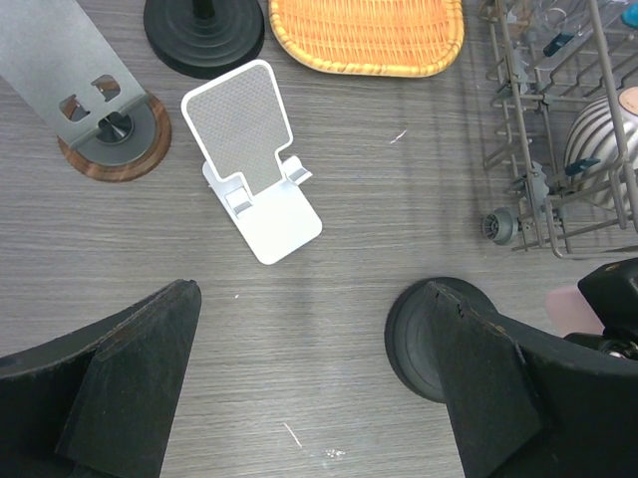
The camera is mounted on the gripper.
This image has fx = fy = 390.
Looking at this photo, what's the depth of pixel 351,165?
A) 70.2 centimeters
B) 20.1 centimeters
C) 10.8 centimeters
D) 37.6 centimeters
D
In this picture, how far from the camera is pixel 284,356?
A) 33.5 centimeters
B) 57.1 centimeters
A
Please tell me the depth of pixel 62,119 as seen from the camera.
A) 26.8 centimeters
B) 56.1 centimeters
A
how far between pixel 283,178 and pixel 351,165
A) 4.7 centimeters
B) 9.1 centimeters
B
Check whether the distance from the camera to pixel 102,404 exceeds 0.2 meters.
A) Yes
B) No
B
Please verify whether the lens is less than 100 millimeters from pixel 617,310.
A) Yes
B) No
B
